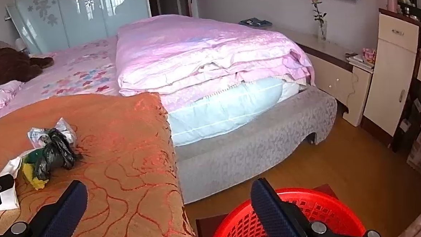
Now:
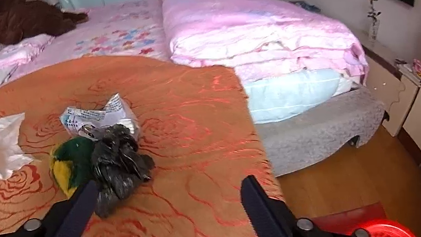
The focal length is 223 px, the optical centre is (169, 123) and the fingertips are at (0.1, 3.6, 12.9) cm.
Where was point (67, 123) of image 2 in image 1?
[31, 136]
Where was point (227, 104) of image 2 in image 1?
[143, 119]
